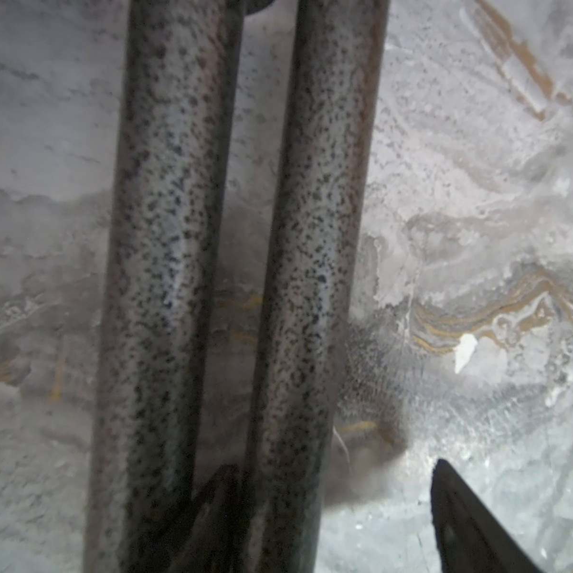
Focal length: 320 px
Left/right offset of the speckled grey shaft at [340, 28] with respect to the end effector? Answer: Right by 0.001 metres.
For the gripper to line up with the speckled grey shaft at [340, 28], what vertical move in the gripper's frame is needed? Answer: Up by 0.104 metres.
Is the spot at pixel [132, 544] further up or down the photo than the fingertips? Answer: Down.
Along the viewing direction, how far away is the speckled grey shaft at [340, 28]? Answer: Approximately 0.069 metres.
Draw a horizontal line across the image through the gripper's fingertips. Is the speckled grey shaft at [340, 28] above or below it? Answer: Above.
